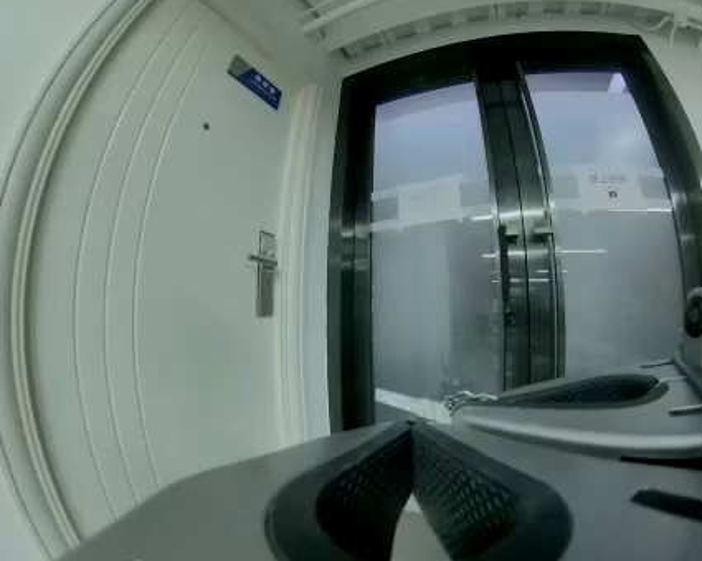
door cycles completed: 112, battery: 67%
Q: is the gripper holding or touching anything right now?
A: No, there's nothing between its fingers.
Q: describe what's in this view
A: A wide-angle view of a white door with a small blue sign next to dark-framed frosted glass double doors, with dark gripper fingers at the bottom.
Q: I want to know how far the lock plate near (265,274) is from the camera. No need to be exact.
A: 97 centimetres.
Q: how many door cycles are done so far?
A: 112 door cycles are done.
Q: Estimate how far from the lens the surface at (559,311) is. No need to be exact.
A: 74 centimetres.
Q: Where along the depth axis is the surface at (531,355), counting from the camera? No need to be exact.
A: 78 centimetres.
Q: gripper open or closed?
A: Looks open at the near end
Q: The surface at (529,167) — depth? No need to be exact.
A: 87 centimetres.
